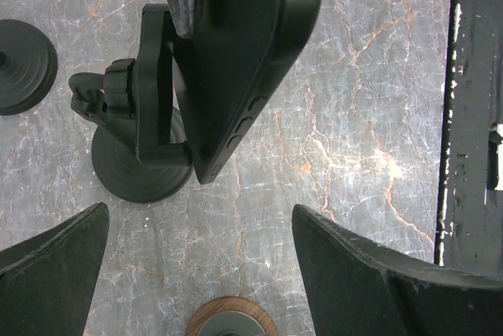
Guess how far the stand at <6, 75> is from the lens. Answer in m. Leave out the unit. 0.344
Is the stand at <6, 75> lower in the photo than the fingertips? no
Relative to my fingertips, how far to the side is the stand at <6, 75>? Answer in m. 0.218 to the left
